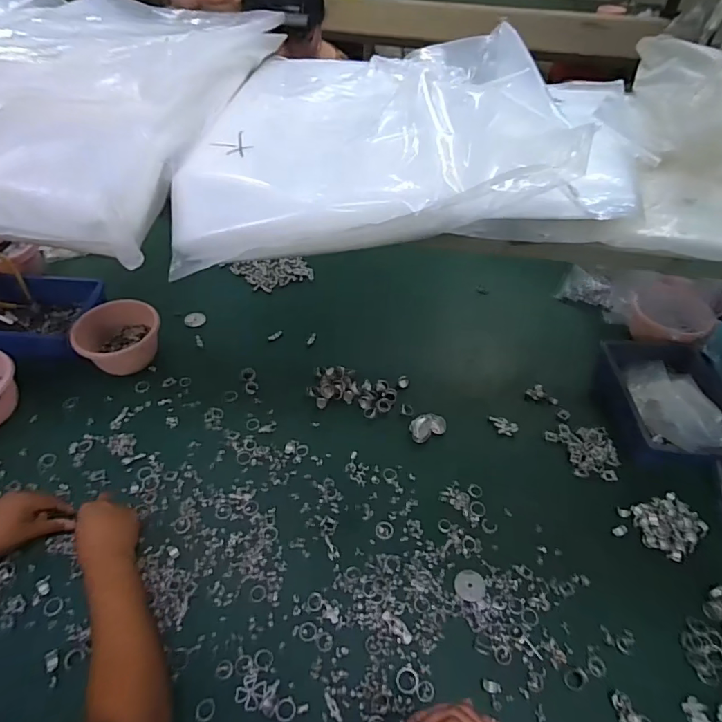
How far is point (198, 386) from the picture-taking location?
892 mm

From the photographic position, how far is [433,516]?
2.417 feet

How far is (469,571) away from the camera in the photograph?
0.679 meters

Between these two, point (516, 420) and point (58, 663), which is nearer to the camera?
point (58, 663)

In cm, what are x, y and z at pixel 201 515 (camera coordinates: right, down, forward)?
(-23.9, 23.2, 72.2)

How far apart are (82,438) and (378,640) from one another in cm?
57.2

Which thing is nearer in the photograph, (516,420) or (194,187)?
(194,187)

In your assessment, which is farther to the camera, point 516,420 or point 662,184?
point 516,420

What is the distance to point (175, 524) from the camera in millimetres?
712

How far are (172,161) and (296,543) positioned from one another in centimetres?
52.2

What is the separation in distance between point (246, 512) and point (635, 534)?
0.592 meters

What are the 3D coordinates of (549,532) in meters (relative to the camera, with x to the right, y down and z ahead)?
(0.284, 0.259, 0.724)

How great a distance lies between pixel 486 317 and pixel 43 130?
90.9 cm

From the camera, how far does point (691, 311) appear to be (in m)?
0.939

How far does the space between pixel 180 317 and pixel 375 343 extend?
1.377 ft

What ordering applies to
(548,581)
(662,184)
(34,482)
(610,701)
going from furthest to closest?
(34,482)
(548,581)
(610,701)
(662,184)

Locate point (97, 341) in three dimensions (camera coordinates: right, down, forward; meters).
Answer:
(-0.495, -0.036, 0.904)

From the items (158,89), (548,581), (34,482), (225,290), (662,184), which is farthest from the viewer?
(225,290)

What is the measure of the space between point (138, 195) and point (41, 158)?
92 mm

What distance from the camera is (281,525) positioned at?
2.357 ft

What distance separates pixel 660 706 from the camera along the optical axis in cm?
57.9

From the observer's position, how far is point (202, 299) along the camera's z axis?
1055 mm

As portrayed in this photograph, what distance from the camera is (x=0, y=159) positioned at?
441mm
